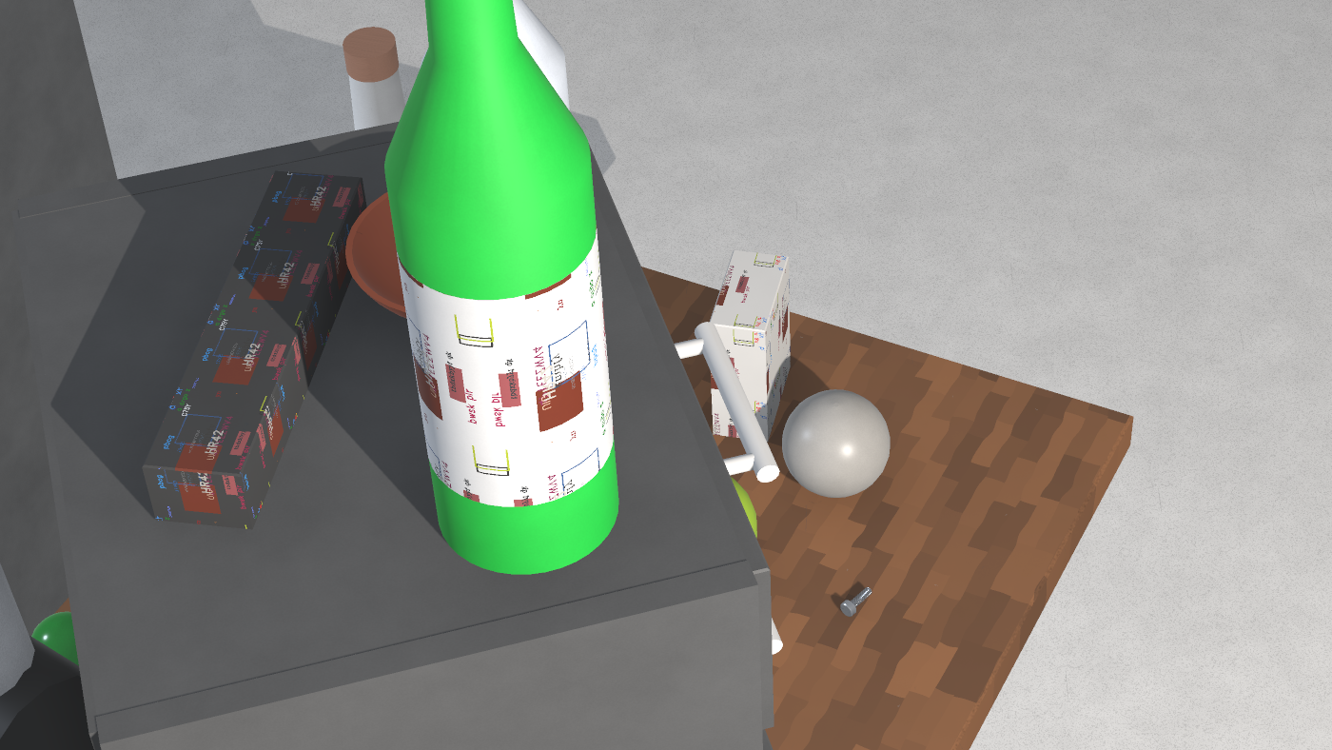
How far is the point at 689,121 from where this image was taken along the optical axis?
3075 millimetres

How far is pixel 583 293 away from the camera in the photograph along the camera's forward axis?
96.1 centimetres

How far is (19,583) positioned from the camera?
2034 millimetres

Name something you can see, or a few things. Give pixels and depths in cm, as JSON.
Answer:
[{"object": "ball", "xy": [835, 444], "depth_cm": 154.3}]

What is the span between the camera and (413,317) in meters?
0.969

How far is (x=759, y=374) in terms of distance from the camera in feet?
5.206

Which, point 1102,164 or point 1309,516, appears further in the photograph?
point 1102,164

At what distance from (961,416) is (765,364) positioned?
0.144 m

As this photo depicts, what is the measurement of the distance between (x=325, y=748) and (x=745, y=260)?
65.3 cm

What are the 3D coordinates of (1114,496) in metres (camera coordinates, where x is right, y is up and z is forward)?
(0.456, -0.123, 2.594)

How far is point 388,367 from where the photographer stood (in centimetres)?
113.5

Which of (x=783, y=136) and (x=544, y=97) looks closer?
(x=544, y=97)

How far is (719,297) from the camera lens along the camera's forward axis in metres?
1.585

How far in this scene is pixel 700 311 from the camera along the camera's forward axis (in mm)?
1720

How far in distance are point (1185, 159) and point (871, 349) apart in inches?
55.03

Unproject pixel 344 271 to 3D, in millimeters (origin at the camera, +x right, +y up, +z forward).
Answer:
(-147, 47, 1167)

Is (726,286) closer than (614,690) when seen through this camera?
No

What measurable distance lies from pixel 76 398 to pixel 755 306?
1.807ft
